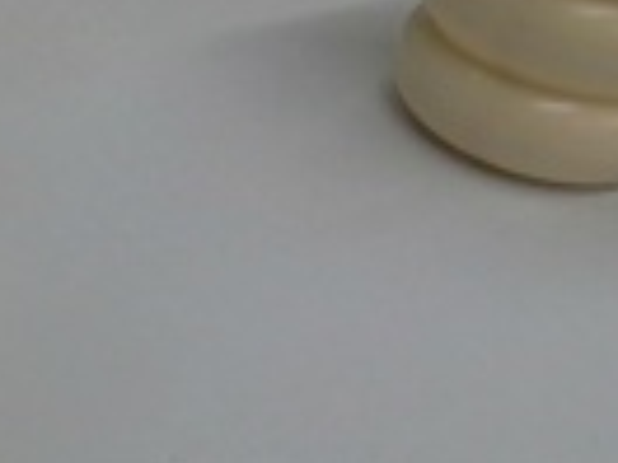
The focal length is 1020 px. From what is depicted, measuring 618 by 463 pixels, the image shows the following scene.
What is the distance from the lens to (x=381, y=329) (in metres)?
0.268

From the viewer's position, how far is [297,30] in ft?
1.318

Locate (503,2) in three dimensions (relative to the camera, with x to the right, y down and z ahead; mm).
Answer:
(57, -68, 314)

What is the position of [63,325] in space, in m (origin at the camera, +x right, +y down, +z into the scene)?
(-0.060, 0.023, 0.243)

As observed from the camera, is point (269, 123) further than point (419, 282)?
Yes

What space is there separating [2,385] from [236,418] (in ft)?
0.177

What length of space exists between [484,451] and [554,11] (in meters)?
0.137

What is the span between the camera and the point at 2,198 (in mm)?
278

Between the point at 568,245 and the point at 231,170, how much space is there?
105 millimetres

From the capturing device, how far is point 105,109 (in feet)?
1.075

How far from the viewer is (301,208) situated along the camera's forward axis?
306mm

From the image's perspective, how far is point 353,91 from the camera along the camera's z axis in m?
0.371

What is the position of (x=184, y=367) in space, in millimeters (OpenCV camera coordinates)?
(-30, 33, 240)

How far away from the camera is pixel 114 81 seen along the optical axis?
343 mm

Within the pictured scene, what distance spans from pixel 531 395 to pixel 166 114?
14.9 cm

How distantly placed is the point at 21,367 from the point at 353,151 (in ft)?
0.481

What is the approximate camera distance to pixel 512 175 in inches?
13.62

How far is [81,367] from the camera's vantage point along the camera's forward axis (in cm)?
23.3

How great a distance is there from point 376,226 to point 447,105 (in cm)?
5.7
